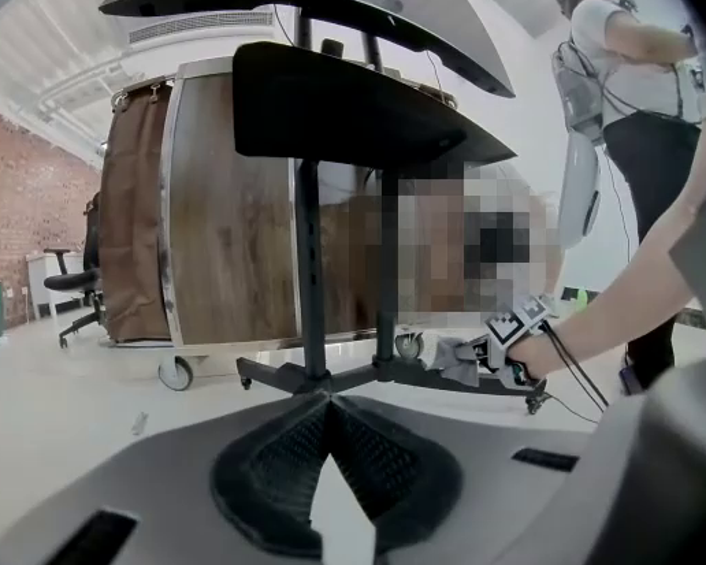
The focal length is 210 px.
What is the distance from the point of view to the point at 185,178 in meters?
0.420

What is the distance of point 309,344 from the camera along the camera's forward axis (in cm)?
43.3

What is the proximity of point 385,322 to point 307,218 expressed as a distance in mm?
328

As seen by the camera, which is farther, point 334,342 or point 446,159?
point 334,342

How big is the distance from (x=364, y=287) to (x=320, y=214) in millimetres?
252

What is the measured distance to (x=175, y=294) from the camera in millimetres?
443

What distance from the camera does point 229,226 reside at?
47.8cm

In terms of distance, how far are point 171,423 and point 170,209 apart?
60.1 centimetres

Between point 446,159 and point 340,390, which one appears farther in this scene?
point 340,390

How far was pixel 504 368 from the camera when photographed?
0.949ft

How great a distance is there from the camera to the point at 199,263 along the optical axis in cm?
46.0

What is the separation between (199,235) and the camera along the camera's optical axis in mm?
453

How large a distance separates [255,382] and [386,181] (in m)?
0.738

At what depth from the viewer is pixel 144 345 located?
43.3cm

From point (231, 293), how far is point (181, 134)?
496 millimetres

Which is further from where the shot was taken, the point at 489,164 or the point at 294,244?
the point at 294,244

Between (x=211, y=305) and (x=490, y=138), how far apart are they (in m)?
0.723

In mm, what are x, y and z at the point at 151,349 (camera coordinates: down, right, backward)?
(203, -601, -431)

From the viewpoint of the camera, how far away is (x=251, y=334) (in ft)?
1.720

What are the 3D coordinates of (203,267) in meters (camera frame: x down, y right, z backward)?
(-0.043, -0.397, -0.465)

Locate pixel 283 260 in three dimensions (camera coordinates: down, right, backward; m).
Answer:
(-0.060, -0.186, -0.534)
